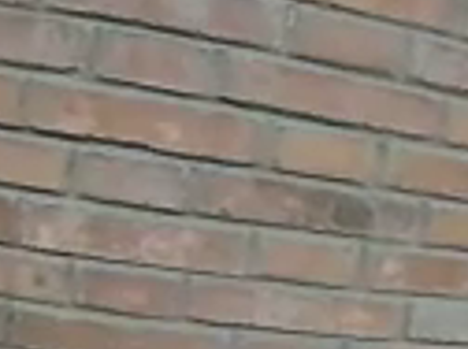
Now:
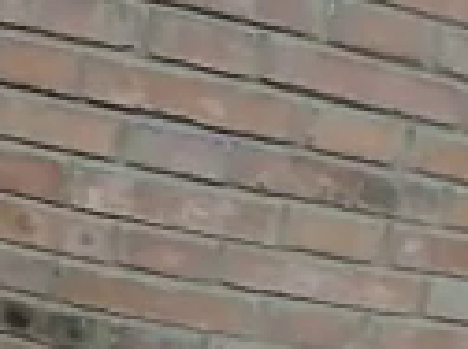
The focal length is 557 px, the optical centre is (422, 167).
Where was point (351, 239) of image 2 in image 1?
[324, 263]
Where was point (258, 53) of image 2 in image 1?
[215, 70]
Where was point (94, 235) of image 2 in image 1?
[48, 275]
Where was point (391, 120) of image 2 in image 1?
[361, 135]
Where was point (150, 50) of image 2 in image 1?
[97, 71]
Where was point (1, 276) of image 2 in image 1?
out of view
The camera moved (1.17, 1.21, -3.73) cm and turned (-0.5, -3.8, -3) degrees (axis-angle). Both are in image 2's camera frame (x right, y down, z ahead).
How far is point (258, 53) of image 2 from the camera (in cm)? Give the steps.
Match in image 1: (215, 70)
Lens distortion: too large to triangulate
Depth by eye ≈ 58.1 cm
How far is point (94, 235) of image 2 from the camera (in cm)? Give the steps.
Match in image 1: (48, 275)
Lens distortion: too large to triangulate
Depth by eye ≈ 57.5 cm
